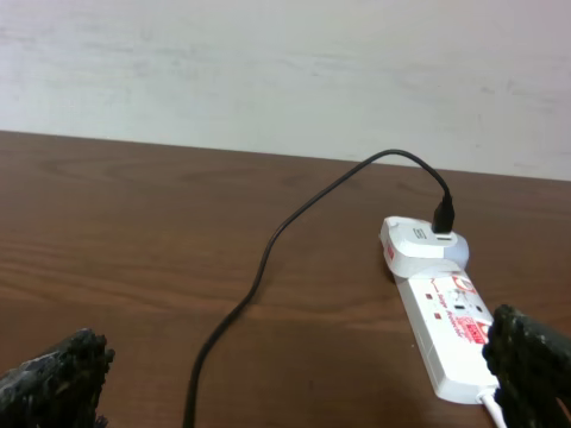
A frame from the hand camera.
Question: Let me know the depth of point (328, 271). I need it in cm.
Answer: 38.3 cm

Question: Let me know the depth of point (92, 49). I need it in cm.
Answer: 54.9 cm

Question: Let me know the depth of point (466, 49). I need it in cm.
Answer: 53.9 cm

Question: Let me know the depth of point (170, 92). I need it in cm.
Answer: 57.8 cm

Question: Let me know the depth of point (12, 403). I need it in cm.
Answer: 6.7 cm

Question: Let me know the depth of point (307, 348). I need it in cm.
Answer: 30.0 cm

